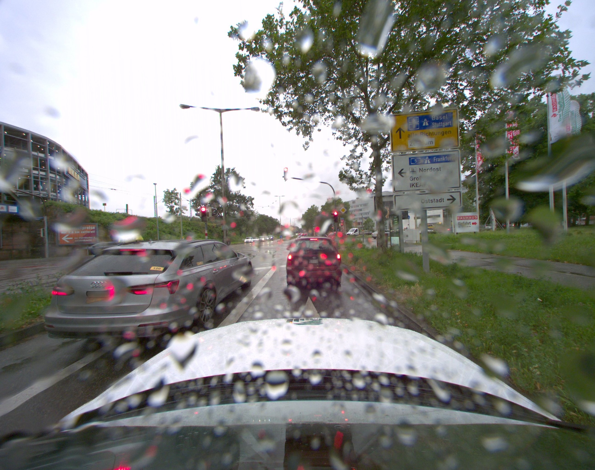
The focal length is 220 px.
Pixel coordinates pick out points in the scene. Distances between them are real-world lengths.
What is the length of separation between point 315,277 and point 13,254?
39871 mm

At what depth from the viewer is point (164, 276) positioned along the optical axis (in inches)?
120

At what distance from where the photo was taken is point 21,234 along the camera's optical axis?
26.8 m

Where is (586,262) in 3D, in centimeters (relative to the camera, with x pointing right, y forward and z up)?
(974, 763, -96)

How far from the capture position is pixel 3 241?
25807 millimetres

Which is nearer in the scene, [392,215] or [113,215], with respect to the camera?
[392,215]

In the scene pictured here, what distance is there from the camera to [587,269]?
6796mm

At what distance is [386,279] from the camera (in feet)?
23.0

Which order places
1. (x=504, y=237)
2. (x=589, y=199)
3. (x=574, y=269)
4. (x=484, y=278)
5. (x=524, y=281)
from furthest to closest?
(x=504, y=237) > (x=589, y=199) > (x=574, y=269) > (x=484, y=278) > (x=524, y=281)

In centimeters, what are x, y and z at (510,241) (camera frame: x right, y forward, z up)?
(1281, 1364, -44)

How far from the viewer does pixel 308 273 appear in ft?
20.0

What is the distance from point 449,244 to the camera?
15.1m

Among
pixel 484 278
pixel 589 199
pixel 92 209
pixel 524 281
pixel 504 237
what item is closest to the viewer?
pixel 524 281

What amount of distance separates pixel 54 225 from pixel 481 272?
140 ft

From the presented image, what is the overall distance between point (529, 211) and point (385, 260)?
4084cm

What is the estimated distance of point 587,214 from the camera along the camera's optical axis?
7674 mm

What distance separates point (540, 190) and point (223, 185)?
4452 centimetres

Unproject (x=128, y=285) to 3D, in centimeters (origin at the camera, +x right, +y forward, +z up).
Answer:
(-221, 284, -65)

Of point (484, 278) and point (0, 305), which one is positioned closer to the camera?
point (0, 305)

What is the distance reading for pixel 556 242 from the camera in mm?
11214

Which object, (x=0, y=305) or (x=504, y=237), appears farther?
(x=504, y=237)

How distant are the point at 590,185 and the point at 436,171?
598 cm

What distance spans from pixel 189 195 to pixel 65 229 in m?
36.9
